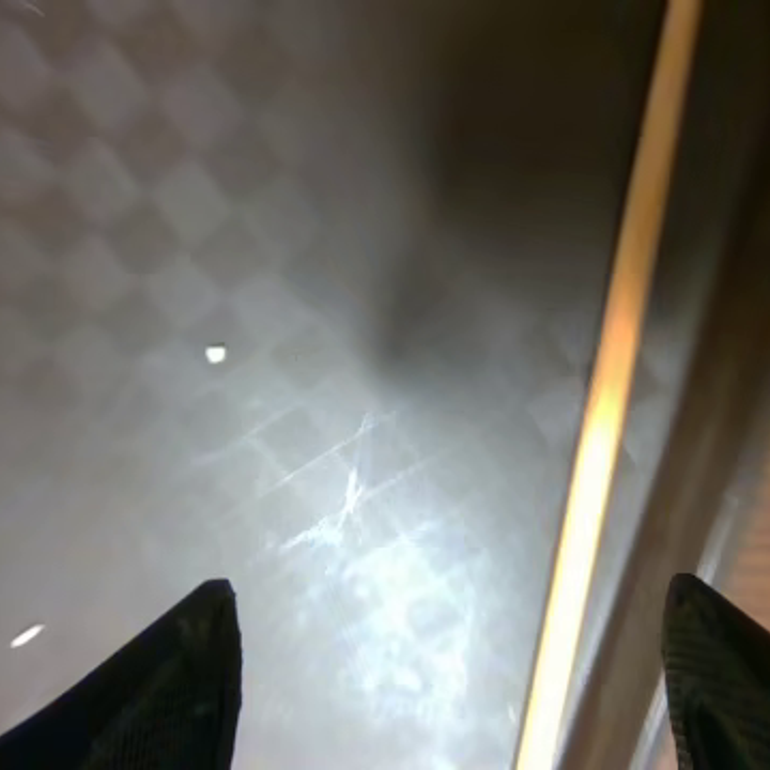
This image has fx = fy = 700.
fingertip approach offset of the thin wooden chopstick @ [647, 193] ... 6.2 centimetres.
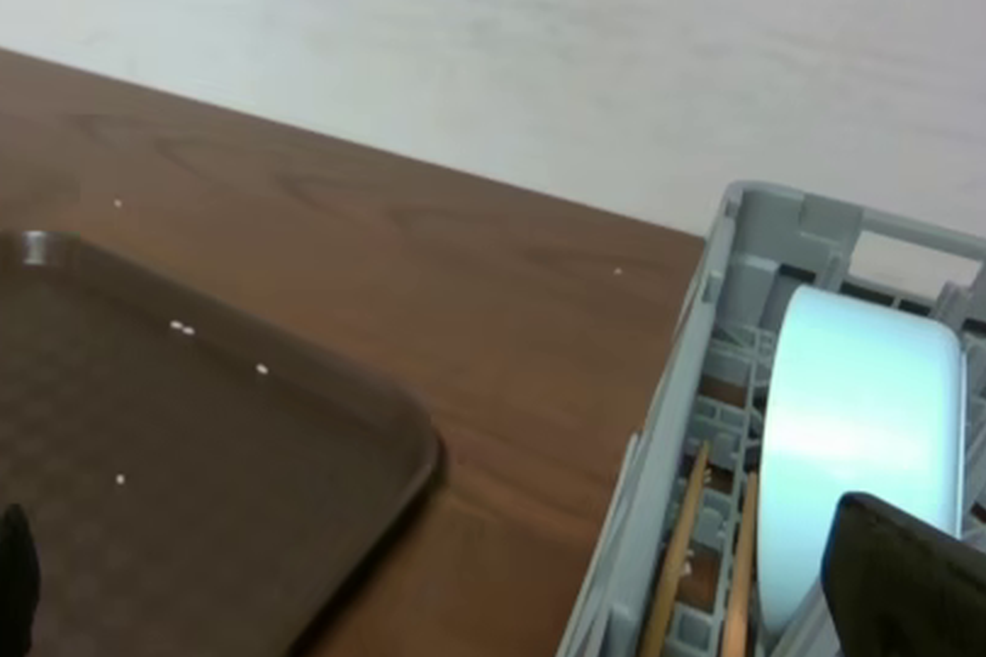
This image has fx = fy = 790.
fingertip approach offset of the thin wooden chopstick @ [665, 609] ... 13.3 centimetres.
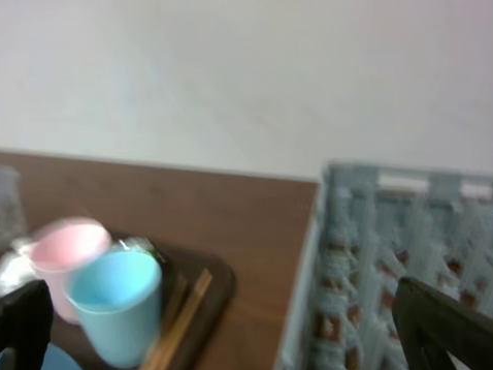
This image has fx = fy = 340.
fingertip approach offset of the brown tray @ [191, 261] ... 27.9 centimetres.
